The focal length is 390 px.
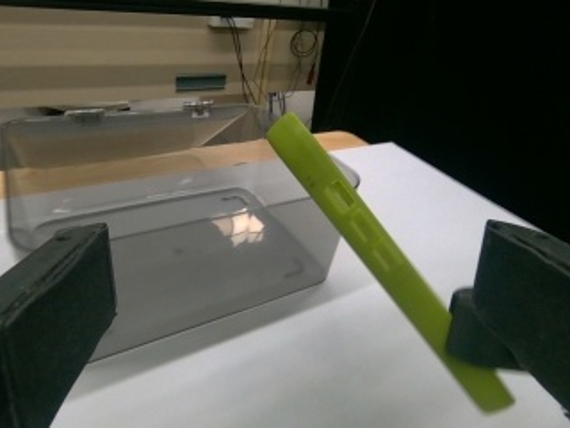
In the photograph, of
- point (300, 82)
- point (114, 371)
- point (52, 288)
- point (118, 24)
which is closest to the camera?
point (52, 288)

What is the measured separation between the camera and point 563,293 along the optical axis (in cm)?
7.2

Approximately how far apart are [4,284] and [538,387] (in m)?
0.339

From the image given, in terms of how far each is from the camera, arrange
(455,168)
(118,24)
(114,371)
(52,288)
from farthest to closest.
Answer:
(455,168)
(118,24)
(114,371)
(52,288)

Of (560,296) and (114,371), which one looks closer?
(560,296)

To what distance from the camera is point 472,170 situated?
1369mm

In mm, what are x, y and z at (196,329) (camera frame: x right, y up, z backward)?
(-64, -83, -273)

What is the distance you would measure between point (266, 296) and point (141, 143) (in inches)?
7.19

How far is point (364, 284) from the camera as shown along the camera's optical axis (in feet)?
1.135

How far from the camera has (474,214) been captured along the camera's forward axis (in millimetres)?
485

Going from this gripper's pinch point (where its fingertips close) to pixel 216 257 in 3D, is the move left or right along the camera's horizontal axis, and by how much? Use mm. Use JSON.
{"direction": "left", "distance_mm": 45}

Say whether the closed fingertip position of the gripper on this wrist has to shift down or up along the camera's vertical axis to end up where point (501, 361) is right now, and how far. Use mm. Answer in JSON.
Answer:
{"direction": "down", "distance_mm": 46}

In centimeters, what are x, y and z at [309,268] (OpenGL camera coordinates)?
(1.8, -4.3, -30.9)

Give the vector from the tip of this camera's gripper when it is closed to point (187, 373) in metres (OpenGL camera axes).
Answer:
(-0.064, -0.096, -0.130)

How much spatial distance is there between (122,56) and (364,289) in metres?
1.269

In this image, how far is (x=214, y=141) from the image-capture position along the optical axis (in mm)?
392

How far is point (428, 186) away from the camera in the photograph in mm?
528

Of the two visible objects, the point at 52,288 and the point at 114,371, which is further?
the point at 114,371

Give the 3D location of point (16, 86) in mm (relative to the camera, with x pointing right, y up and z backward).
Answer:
(-854, 407, -1151)

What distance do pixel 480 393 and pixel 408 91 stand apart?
59.67 inches

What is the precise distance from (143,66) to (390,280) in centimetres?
140.8

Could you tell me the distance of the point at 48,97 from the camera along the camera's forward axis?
1.221 metres

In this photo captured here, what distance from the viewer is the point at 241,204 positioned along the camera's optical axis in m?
0.411

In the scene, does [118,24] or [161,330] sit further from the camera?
[118,24]

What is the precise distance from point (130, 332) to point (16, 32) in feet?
4.083

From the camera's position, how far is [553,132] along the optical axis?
3.753ft

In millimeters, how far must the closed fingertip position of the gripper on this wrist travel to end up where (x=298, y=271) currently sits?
195
